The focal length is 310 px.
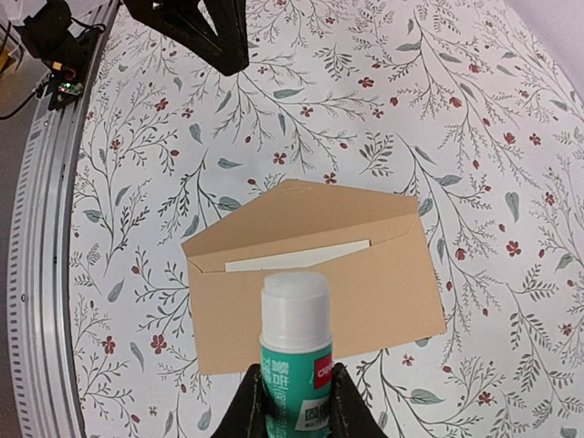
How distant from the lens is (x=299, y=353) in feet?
0.229

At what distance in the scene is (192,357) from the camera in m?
0.252

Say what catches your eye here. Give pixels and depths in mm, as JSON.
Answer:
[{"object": "letter", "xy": [297, 256], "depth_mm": 269}, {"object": "tan envelope", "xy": [374, 301], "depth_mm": 249}, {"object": "green glue stick", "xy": [297, 338], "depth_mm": 70}, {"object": "metal rail", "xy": [36, 228], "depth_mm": 319}]

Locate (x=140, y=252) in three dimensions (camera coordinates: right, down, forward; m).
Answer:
(-0.156, 0.036, 0.290)

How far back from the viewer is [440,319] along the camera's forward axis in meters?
0.237

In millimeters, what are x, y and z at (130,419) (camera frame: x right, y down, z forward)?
(-163, 202, 236)

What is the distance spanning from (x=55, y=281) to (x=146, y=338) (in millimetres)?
152

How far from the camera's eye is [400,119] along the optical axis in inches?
11.95

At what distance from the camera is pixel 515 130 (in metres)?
0.285

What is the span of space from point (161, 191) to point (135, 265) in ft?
0.272

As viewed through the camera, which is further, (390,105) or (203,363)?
(390,105)

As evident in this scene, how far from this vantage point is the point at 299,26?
0.368 meters

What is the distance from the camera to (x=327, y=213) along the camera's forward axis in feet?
0.862

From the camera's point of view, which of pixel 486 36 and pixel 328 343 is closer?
pixel 328 343

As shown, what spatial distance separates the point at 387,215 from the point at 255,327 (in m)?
0.151

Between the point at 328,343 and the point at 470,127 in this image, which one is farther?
the point at 470,127

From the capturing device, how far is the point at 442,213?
26.7cm

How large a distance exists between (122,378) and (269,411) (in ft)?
0.865
